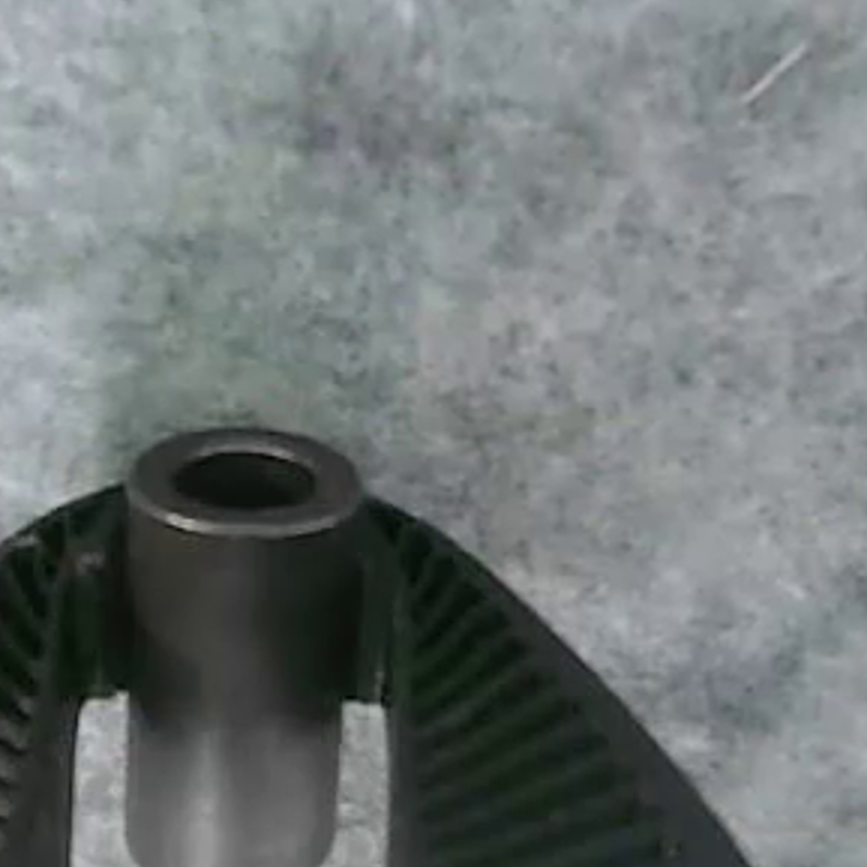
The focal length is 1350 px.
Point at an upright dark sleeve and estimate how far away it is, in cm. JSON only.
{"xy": [241, 688], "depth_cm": 10.7}
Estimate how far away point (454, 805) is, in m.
0.09
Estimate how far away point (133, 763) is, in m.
0.11
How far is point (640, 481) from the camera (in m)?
0.12
